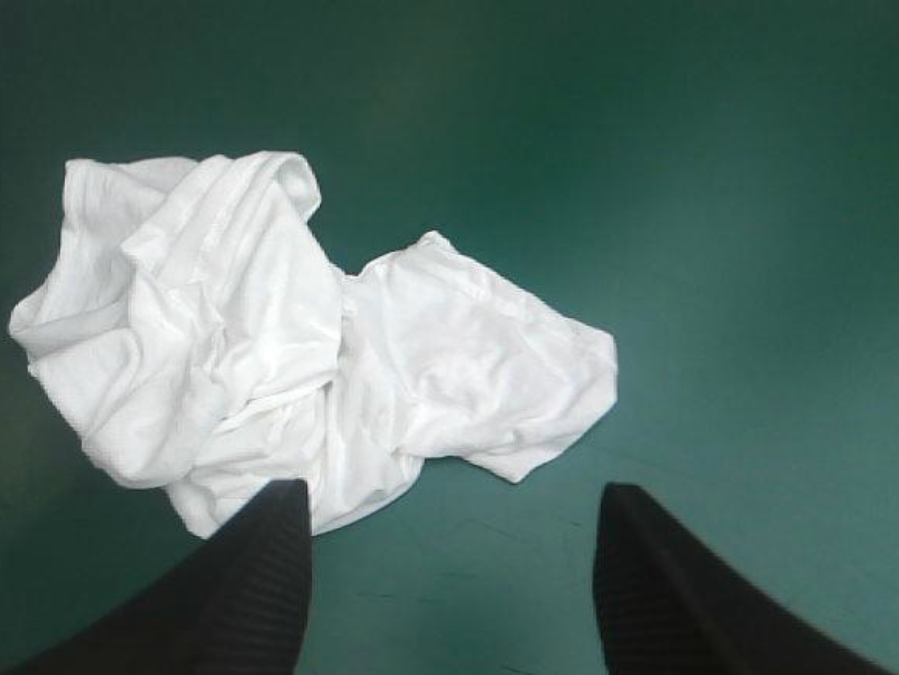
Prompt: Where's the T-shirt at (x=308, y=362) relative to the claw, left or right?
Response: left

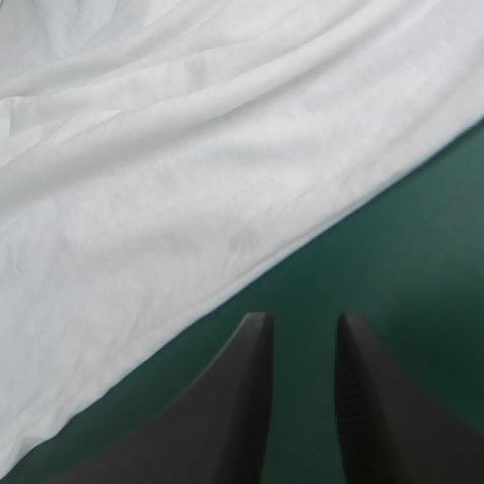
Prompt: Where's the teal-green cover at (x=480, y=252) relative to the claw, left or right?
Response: right

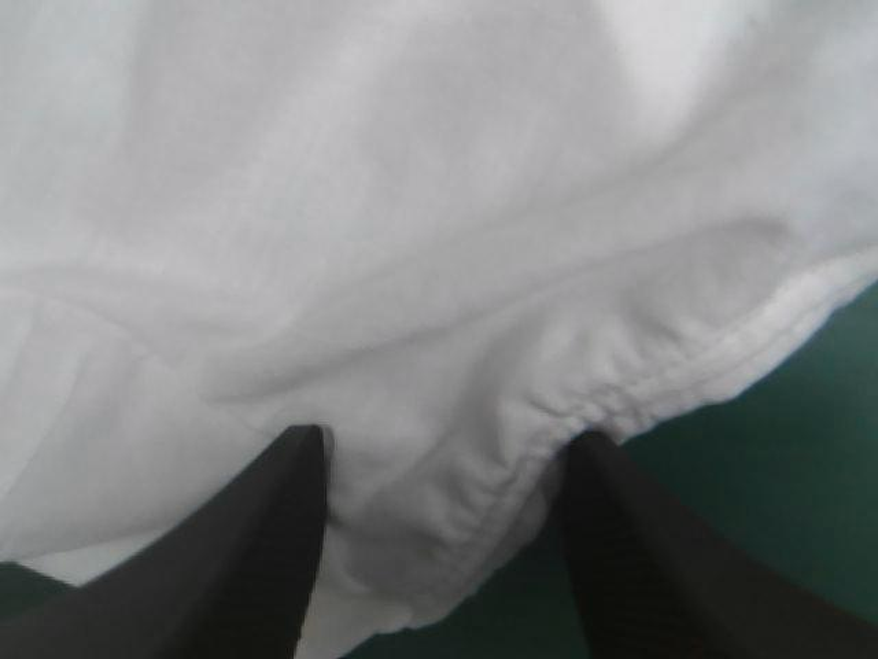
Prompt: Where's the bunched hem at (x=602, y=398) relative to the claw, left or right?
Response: right

